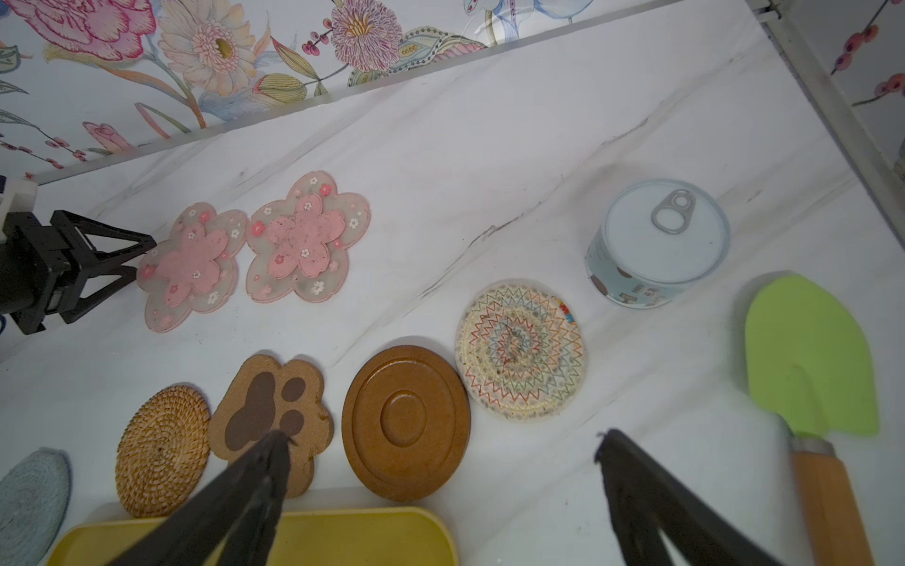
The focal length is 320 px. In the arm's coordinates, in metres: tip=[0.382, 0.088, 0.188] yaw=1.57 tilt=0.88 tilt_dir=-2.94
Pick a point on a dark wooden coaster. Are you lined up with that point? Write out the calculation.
Dark wooden coaster: at (407, 413)
Spot straight below the gripper: (488, 421)
Gap right in the picture ≈ -0.067 m
Gap up in the picture ≈ 0.006 m
Picture right, in the arm's axes = (cos(yaw), sin(yaw)) = (cos(1.57), sin(1.57)) = (0.001, 1.000)
Picture up, in the arm's axes = (-sin(yaw), cos(yaw)) = (-1.000, 0.001)
Move = gap right × picture right + gap up × picture up = -0.067 × (0.001, 1.000) + 0.006 × (-1.000, 0.001) = (-0.006, -0.067) m
Target = tip + move = (0.382, 0.088) + (-0.006, -0.067) = (0.376, 0.021) m
Distance to move = √((-0.006)² + (-0.067)²) = 0.067 m
Lined up (within 0.02 m)? 0.067 ≥ 0.02, so no
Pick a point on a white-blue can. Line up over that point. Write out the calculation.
White-blue can: at (661, 240)
Spot straight below the gripper: (488, 421)
Gap right in the picture ≈ 0.126 m
Gap up in the picture ≈ 0.105 m
Picture right, in the arm's axes = (cos(yaw), sin(yaw)) = (cos(1.57), sin(1.57)) = (0.001, 1.000)
Picture up, in the arm's axes = (-sin(yaw), cos(yaw)) = (-1.000, 0.001)
Move = gap right × picture right + gap up × picture up = 0.126 × (0.001, 1.000) + 0.105 × (-1.000, 0.001) = (-0.105, 0.126) m
Target = tip + move = (0.382, 0.088) + (-0.105, 0.126) = (0.277, 0.214) m
Distance to move = √((-0.105)² + 0.126²) = 0.164 m
Lined up already (within 0.02 m)? 0.164 ≥ 0.02, so no
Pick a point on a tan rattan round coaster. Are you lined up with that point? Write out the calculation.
Tan rattan round coaster: at (161, 453)
Spot straight below the gripper: (488, 421)
Gap right in the picture ≈ -0.314 m
Gap up in the picture ≈ -0.027 m
Picture right, in the arm's axes = (cos(yaw), sin(yaw)) = (cos(1.57), sin(1.57)) = (0.001, 1.000)
Picture up, in the arm's axes = (-sin(yaw), cos(yaw)) = (-1.000, 0.001)
Move = gap right × picture right + gap up × picture up = -0.314 × (0.001, 1.000) + (-0.027) × (-1.000, 0.001) = (0.027, -0.314) m
Target = tip + move = (0.382, 0.088) + (0.027, -0.314) = (0.409, -0.226) m
Distance to move = √(0.027² + (-0.314)²) = 0.315 m
Lined up (within 0.02 m)? 0.315 ≥ 0.02, so no
